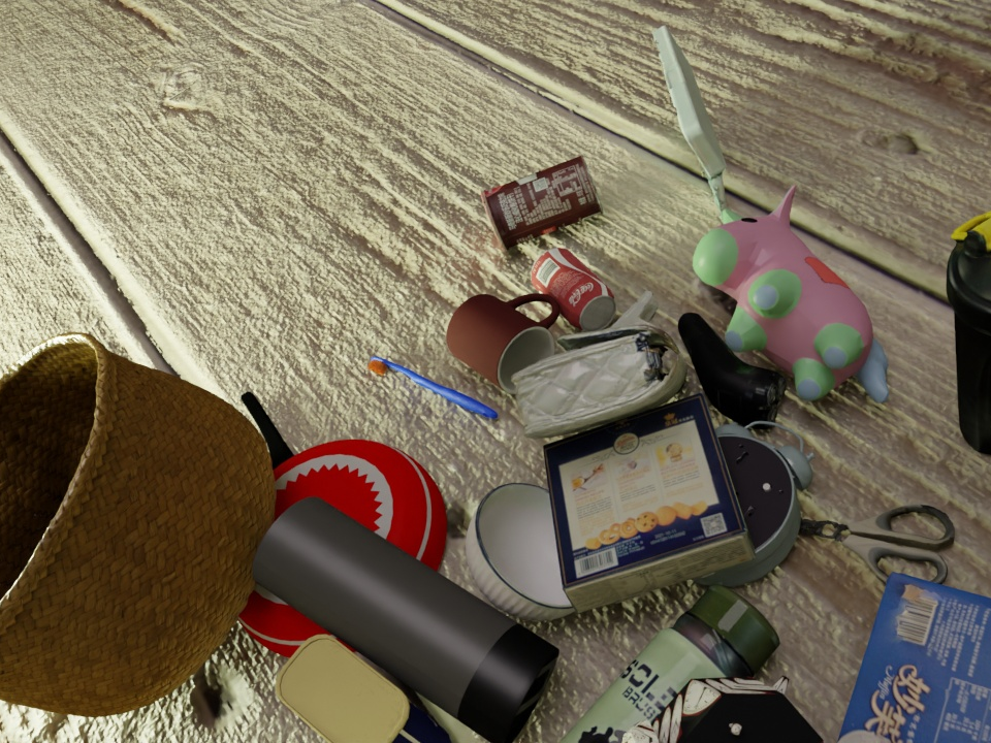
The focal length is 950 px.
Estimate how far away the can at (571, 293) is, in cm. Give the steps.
Opposite edges: (540, 255), (609, 325)
Physical size across the line of sight ~ 10.1 cm
Size in pixels = sqrt((609 - 540)**2 + (325 - 255)**2) = 98 px
Depth = focal length * physical size / size in pixels = 950 * 10.1 / 98 = 97.9 cm
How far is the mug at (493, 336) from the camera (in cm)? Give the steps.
Opposite edges: (445, 340), (552, 340)
Physical size across the line of sight ~ 10.6 cm
Size in pixels = 552 - 445 = 107 px
Depth = focal length * physical size / size in pixels = 950 * 10.6 / 107 = 94.1 cm
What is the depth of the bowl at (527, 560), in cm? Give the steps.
Opposite edges: (501, 485), (531, 621)
Physical size across the line of sight ~ 11.3 cm
Size in pixels = sqrt((531 - 501)**2 + (621 - 485)**2) = 139 px
Depth = focal length * physical size / size in pixels = 950 * 11.3 / 139 = 77.2 cm
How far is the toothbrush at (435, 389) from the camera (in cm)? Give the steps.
Opposite edges: (369, 361), (498, 414)
Physical size across the line of sight ~ 14.1 cm
Size in pixels = sqrt((498 - 369)**2 + (414 - 361)**2) = 139 px
Depth = focal length * physical size / size in pixels = 950 * 14.1 / 139 = 96.4 cm
